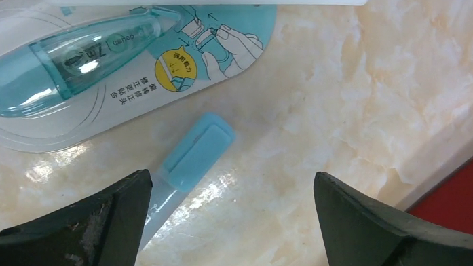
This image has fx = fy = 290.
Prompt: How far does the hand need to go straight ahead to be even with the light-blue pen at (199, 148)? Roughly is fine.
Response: 2 centimeters

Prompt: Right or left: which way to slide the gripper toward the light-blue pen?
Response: left

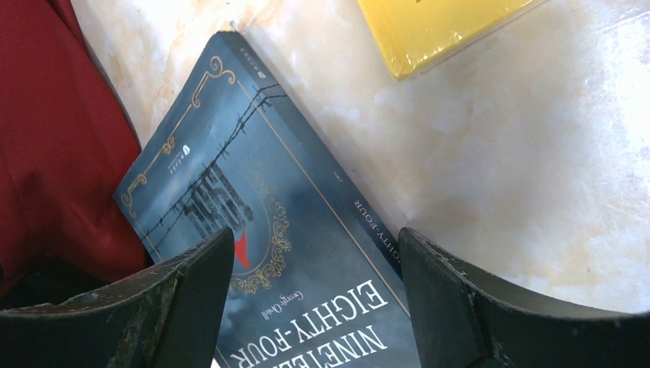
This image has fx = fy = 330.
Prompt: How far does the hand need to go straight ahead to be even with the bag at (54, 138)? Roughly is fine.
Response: 7 centimeters

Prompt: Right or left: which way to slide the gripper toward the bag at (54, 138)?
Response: left

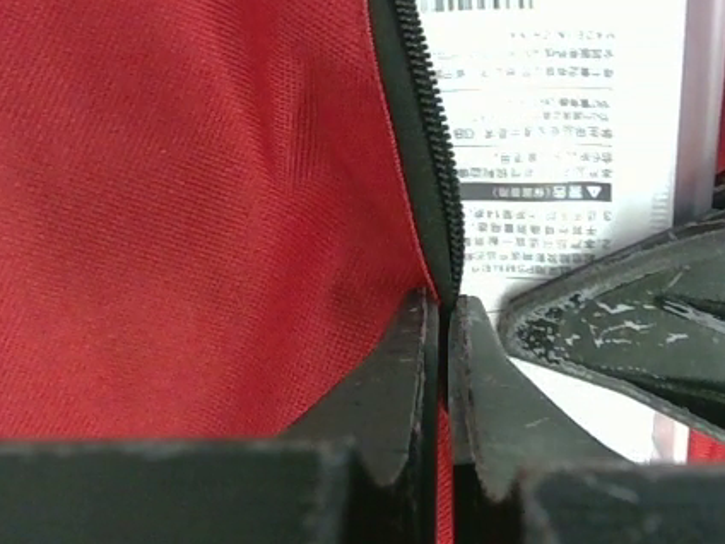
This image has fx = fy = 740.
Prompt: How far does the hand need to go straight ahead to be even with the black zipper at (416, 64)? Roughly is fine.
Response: 3 centimeters

